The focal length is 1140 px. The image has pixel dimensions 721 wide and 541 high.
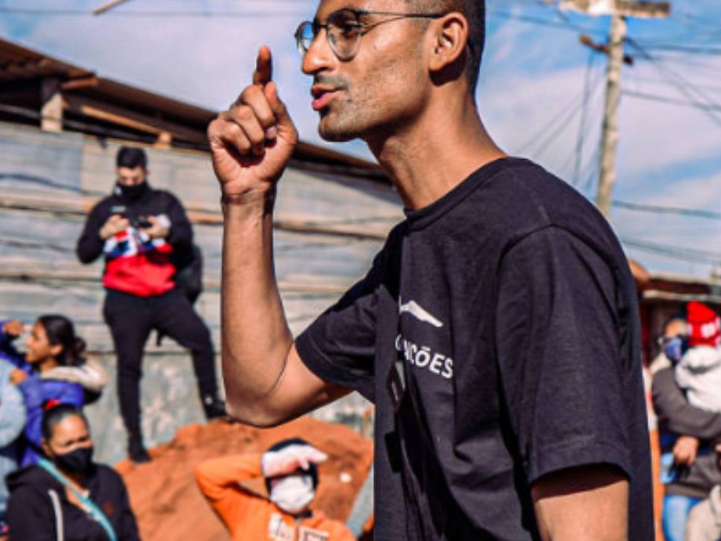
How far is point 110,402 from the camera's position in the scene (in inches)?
432

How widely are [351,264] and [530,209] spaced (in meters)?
14.6

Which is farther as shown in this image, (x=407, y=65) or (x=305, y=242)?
(x=305, y=242)

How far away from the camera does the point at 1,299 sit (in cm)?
1173

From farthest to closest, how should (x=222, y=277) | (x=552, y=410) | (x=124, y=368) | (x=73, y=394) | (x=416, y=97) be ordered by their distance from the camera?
(x=124, y=368), (x=73, y=394), (x=222, y=277), (x=416, y=97), (x=552, y=410)

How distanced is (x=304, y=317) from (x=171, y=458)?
4.65 meters

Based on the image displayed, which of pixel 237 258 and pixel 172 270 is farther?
pixel 172 270

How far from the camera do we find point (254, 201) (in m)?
2.44

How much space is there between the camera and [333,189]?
16.5 meters

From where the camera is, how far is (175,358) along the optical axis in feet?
39.9

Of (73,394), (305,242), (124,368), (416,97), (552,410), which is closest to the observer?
(552,410)

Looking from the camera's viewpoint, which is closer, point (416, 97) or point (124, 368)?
point (416, 97)

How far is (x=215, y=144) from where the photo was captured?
95.8 inches

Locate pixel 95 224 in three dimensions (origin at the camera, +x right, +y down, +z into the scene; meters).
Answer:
(-2.24, -0.39, 9.61)

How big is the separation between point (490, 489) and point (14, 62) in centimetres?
1302

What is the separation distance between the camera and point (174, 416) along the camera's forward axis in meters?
11.9

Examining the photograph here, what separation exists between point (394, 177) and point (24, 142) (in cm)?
1105

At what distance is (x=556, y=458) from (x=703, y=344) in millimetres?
7559

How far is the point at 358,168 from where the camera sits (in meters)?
18.1

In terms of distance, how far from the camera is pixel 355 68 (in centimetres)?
214

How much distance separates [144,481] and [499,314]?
29.2ft

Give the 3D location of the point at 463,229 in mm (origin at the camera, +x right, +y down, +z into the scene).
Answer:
(175, -69, 1930)

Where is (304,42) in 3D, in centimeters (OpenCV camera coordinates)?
(-11, -46, 229)
